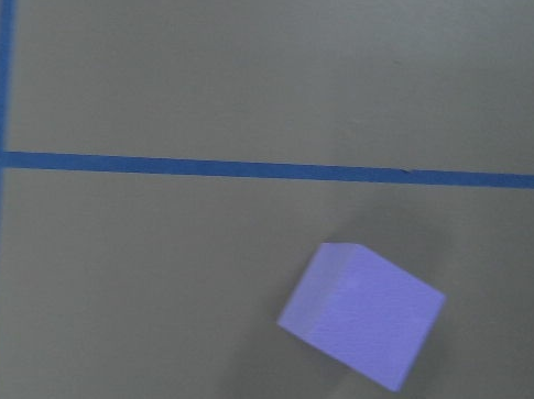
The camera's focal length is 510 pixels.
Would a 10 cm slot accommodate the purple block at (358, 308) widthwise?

yes

